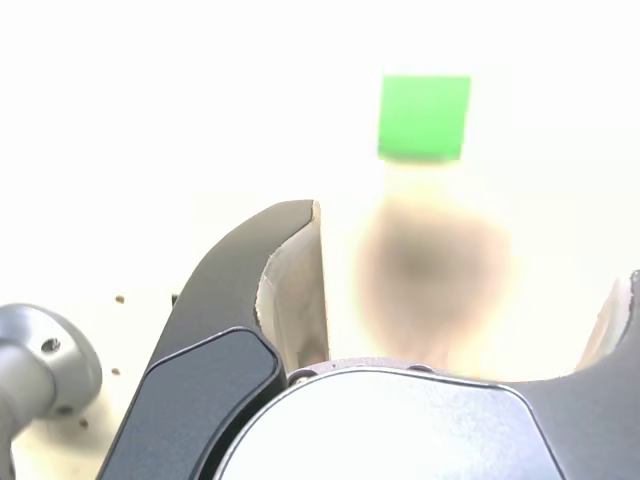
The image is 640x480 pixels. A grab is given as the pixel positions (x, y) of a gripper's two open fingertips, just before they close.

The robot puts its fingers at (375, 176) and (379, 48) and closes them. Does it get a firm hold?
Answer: Yes

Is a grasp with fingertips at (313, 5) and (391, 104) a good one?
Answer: No

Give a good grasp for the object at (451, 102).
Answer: [[355, 114], [477, 118]]

